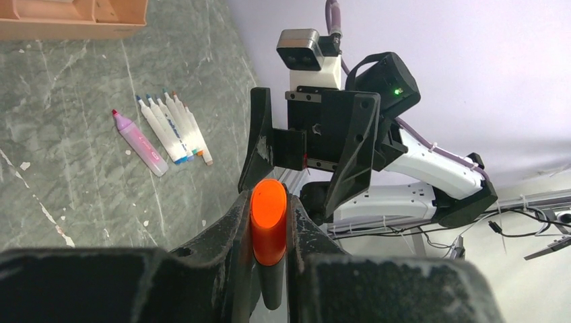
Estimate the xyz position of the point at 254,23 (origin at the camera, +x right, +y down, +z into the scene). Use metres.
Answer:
(-0.082, -0.381, 0.790)

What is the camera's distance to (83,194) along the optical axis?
31.4 centimetres

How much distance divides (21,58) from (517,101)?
94.2cm

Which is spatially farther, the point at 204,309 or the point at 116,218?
the point at 116,218

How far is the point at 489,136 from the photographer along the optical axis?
2.533 ft

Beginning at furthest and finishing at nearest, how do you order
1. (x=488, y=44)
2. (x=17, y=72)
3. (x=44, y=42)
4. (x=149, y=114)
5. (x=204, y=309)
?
1. (x=488, y=44)
2. (x=149, y=114)
3. (x=44, y=42)
4. (x=17, y=72)
5. (x=204, y=309)

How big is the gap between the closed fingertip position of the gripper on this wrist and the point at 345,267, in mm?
117

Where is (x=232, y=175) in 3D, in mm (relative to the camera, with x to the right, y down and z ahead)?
(-102, 25, 568)

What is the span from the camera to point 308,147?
351mm

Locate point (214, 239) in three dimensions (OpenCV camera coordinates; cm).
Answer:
(-2.1, 2.2, 8.5)

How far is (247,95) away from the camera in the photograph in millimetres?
705

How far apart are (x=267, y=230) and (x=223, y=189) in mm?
448

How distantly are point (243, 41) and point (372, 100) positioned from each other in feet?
1.92

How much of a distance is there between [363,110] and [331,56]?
0.07 metres

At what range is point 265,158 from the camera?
1.115 ft

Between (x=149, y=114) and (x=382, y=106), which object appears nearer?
(x=382, y=106)

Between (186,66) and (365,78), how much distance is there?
333 millimetres

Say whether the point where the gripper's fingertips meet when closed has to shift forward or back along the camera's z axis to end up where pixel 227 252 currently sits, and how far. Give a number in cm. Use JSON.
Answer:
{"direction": "back", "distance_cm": 7.6}

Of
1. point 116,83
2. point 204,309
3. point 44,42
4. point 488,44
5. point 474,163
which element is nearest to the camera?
point 204,309

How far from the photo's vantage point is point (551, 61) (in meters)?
0.65

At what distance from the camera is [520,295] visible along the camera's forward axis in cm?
109.7

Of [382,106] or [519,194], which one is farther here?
[519,194]

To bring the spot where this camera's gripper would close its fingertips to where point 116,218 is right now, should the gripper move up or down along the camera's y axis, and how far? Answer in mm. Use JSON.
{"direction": "down", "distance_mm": 47}

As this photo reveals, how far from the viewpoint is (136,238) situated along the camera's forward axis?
0.36 m

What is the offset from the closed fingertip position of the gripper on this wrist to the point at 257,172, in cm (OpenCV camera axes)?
(-2.4, -0.7, 17.6)

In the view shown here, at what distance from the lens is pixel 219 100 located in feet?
1.96

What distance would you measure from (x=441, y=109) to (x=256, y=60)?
1.705 feet
